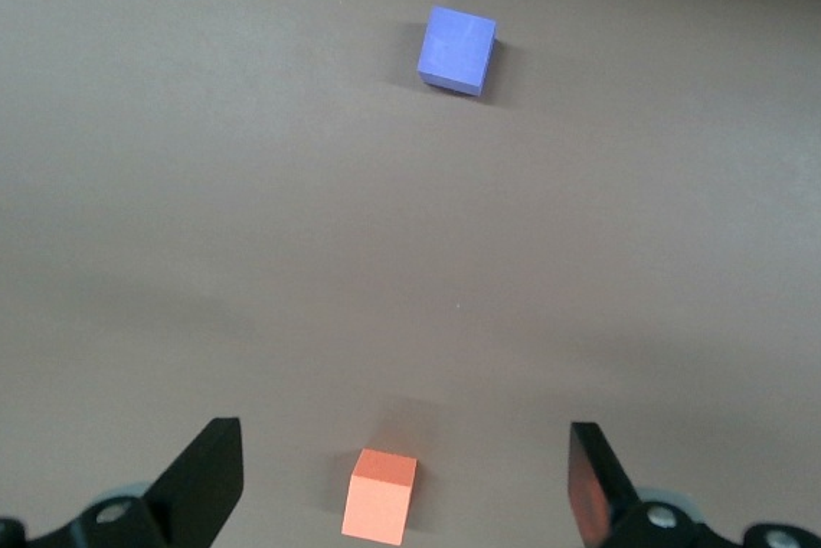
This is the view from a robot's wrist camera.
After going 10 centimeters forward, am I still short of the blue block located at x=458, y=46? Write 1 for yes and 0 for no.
1
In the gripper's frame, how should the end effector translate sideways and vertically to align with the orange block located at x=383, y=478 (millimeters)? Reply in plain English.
The alignment correction needed for the orange block located at x=383, y=478 in gripper coordinates is 49 millimeters left and 234 millimeters down.
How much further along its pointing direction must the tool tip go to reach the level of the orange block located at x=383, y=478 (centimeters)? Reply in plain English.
The approach depth from the fingertips to the orange block located at x=383, y=478 is about 36.8 centimeters.
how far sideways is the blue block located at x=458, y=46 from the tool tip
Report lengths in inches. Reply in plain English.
The side-to-side move that centers the gripper on the blue block located at x=458, y=46 is 1.0 inches right.
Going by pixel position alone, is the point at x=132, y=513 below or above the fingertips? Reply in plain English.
In the image, the point at x=132, y=513 is below the fingertips.
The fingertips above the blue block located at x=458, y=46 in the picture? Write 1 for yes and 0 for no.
0.
